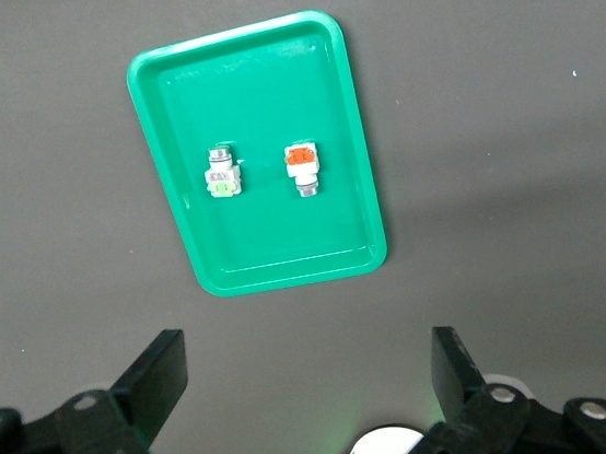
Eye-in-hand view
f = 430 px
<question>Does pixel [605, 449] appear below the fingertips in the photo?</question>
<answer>Yes.</answer>
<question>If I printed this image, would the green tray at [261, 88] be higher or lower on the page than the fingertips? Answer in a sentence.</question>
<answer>In the image, the green tray at [261, 88] appears higher than the fingertips.</answer>
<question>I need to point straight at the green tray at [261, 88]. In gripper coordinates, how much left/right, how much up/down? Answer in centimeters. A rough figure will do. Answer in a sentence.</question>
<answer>The alignment correction needed for the green tray at [261, 88] in the tool frame is 8 centimeters left and 16 centimeters up.</answer>
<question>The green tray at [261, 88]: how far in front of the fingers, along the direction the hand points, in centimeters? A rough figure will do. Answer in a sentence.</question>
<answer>The axial distance from the jaws to the green tray at [261, 88] is 37 centimeters.</answer>
